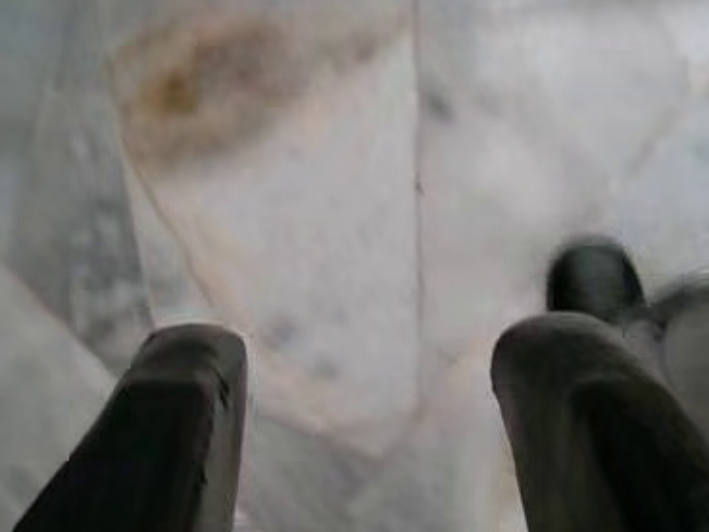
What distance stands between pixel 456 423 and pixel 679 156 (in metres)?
0.26

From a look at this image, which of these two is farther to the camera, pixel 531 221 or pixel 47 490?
pixel 531 221

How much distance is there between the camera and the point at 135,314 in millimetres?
647

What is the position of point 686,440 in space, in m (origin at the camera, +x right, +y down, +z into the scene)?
(0.029, 0.015, 0.068)

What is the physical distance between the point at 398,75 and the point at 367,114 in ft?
0.12

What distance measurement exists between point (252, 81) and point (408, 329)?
23.0 cm

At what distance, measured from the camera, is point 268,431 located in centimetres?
64.1

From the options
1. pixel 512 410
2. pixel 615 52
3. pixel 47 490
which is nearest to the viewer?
pixel 47 490

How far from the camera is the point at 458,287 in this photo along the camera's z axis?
609 millimetres

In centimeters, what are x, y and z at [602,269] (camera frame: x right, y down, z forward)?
(18.2, 0.3, 58.3)

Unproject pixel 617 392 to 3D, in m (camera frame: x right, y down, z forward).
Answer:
(0.025, 0.012, 0.075)

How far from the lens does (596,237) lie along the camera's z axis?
0.59 m

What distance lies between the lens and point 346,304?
2.041 ft

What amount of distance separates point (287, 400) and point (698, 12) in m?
0.42

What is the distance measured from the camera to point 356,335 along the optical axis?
623 millimetres

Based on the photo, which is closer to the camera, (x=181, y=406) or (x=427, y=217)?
(x=181, y=406)

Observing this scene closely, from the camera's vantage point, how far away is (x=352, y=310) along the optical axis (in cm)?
62.1

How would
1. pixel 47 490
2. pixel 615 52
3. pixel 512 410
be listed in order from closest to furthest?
pixel 47 490, pixel 512 410, pixel 615 52

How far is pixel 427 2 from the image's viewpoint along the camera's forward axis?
1.954ft

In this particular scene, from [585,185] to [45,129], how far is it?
1.426ft

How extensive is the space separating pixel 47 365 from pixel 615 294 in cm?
46.8

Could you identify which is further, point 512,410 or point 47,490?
point 512,410

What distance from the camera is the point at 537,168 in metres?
0.59
